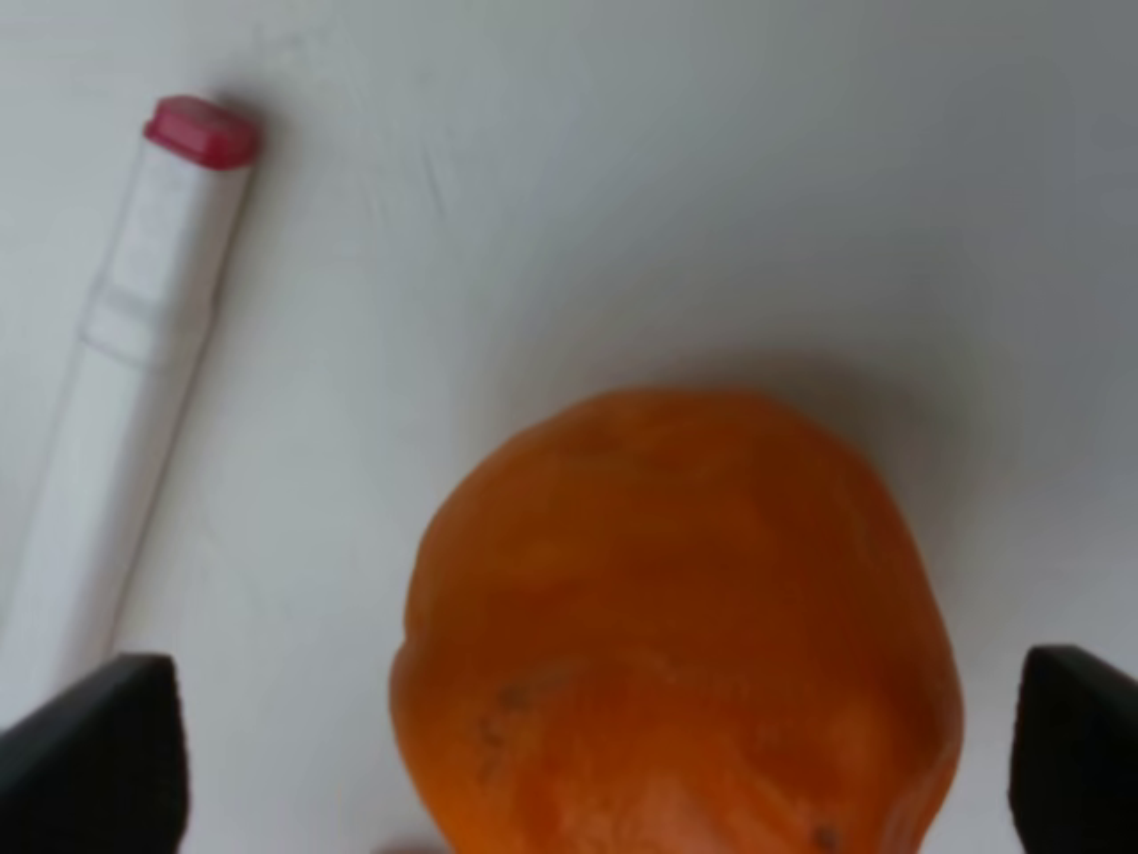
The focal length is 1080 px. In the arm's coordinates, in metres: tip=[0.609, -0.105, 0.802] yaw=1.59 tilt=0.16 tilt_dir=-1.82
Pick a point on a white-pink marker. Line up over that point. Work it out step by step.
White-pink marker: at (148, 319)
Going straight down, the gripper lands at: (596, 700)
Error right in the image: about -0.072 m
Error up in the image: about 0.027 m
Image right, in the arm's axes = (cos(yaw), sin(yaw)) = (cos(1.59), sin(1.59)) = (-0.019, 1.000)
Image up, in the arm's axes = (-sin(yaw), cos(yaw)) = (-1.000, -0.019)
Move = error right * image right + error up * image up = -0.072 * (-0.019, 1.000) + 0.027 * (-1.000, -0.019) = (-0.026, -0.073) m
New position = tip + move = (0.609, -0.105) + (-0.026, -0.073) = (0.583, -0.178) m
Distance to move = sqrt((-0.026)^2 + (-0.073)^2) = 0.077 m
Lined up to begin with (within 0.02 m)? 0.077 >= 0.02, so no
